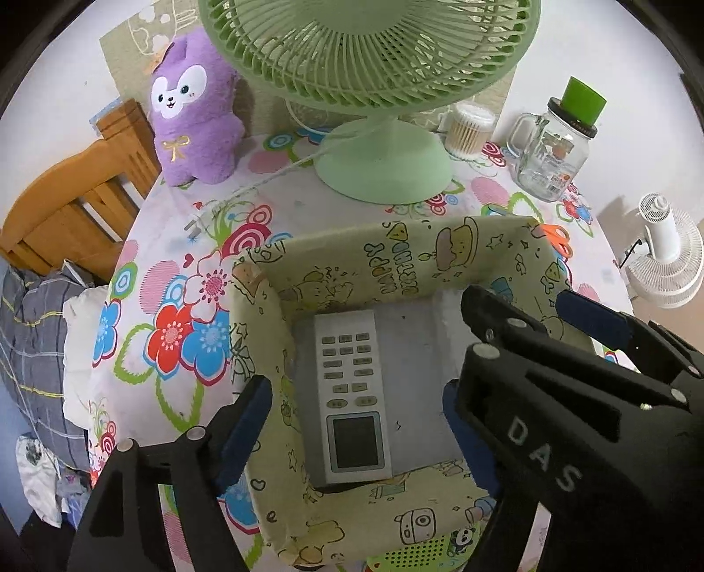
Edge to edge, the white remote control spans 43 millimetres.
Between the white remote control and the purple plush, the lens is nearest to the white remote control.
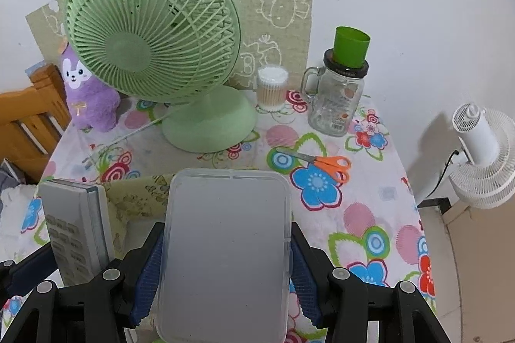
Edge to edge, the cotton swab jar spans 54 millimetres.
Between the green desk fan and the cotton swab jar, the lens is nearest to the green desk fan.
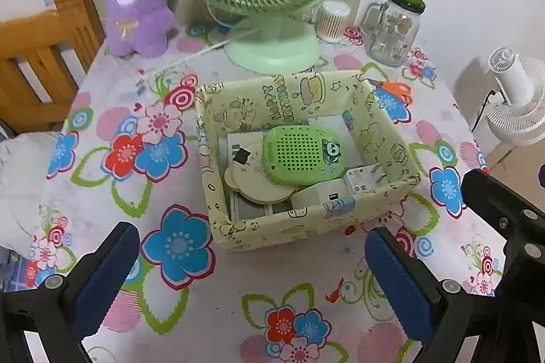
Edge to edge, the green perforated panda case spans 87 millimetres.
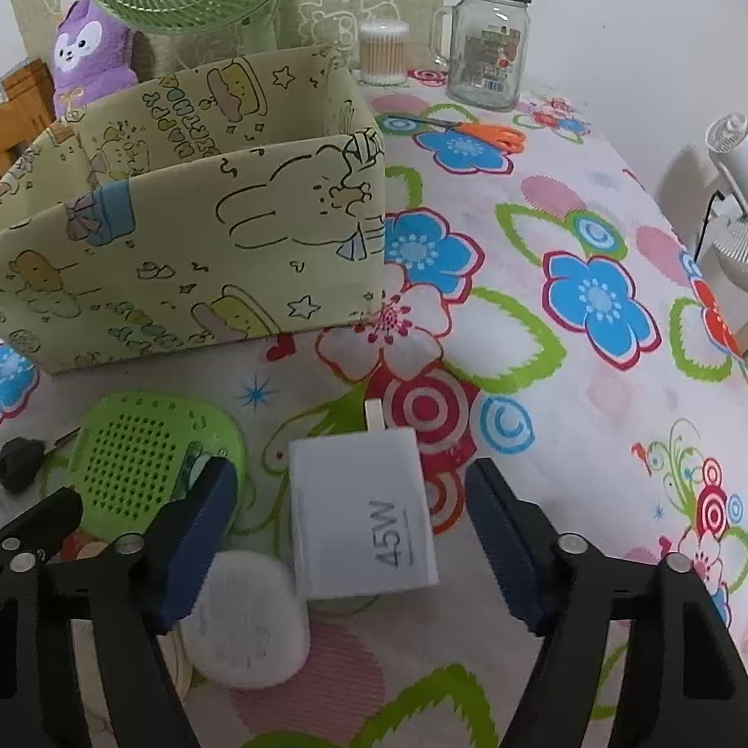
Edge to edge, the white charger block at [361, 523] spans 44 millimetres.
